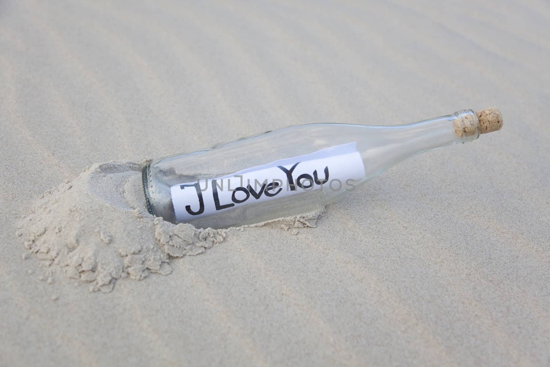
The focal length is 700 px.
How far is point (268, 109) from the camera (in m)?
0.796
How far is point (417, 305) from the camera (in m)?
0.543
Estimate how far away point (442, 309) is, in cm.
54.2
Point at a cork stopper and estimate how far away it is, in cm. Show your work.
Pixel: (478, 122)
Endpoints: (453, 128), (502, 116)
Apparent size = sqrt((502 - 453)^2 + (128 - 116)^2) = 50 px
Real size ≈ 4.3 cm
Distance = focal length * real size / apparent size = 700 * 4.3 / 50 = 60.2 cm
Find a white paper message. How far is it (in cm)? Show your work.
Pixel: (269, 182)
Endpoints: (174, 203), (362, 160)
Apparent size = sqrt((362 - 174)^2 + (203 - 160)^2) = 193 px
Real size ≈ 16.3 cm
Distance = focal length * real size / apparent size = 700 * 16.3 / 193 = 59.1 cm
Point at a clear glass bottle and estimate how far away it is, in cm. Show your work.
Pixel: (294, 168)
Endpoints: (148, 201), (500, 121)
Apparent size = sqrt((500 - 148)^2 + (201 - 121)^2) = 361 px
Real size ≈ 31.3 cm
Distance = focal length * real size / apparent size = 700 * 31.3 / 361 = 60.7 cm
